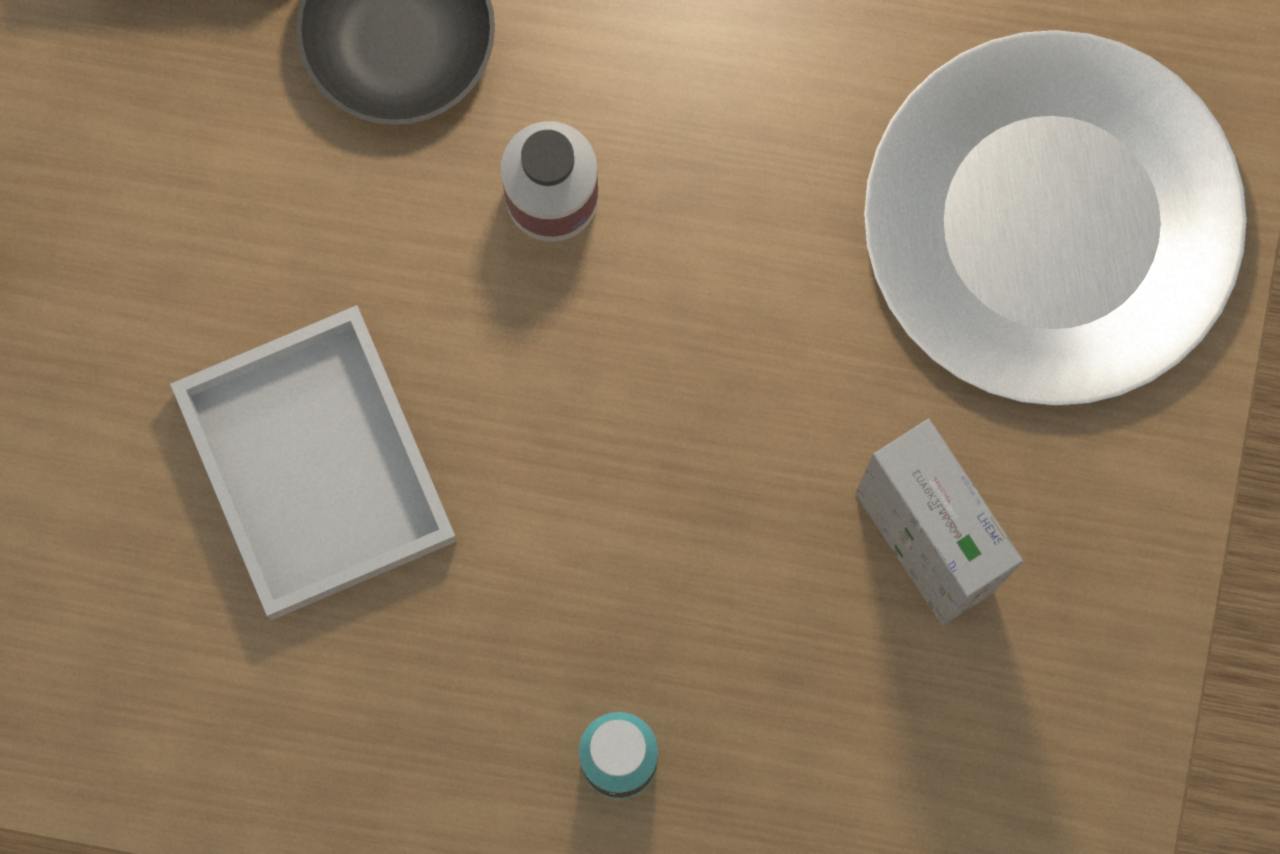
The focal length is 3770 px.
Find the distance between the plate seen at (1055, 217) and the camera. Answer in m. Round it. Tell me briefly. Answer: That's 2.2 m.
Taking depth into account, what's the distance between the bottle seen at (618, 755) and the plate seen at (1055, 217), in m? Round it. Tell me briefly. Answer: Straight line: 0.4 m.
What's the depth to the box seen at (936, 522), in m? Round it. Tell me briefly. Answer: Around 2.0 m.
